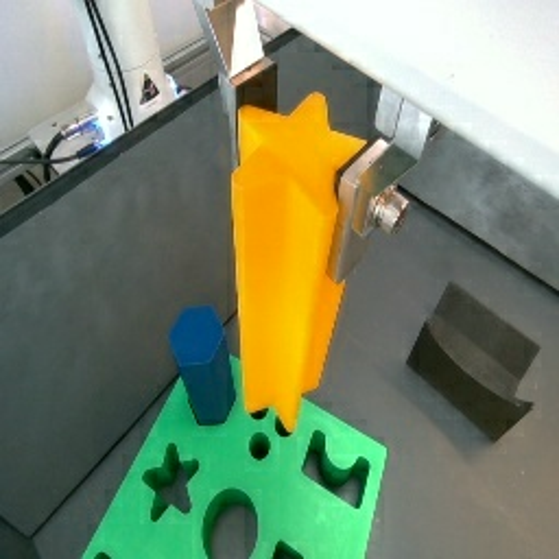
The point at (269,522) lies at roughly 32.1 cm from the camera.
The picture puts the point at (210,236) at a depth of 46.6 cm.
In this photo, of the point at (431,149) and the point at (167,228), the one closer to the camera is the point at (167,228).
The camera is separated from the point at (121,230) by 40.4 cm.
